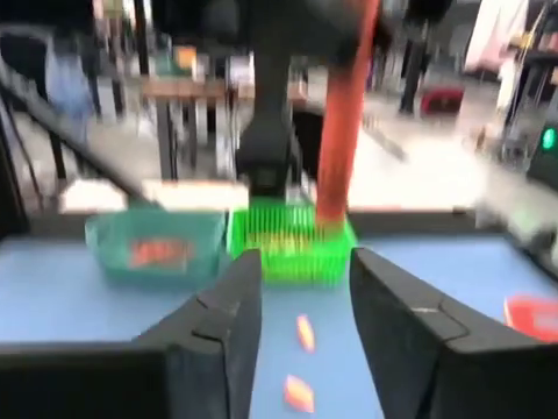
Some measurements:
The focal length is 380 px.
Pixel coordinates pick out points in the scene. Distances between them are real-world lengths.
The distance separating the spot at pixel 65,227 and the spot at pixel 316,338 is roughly 16 in.
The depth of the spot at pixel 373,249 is 22 in.
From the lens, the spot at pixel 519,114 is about 149 in away.
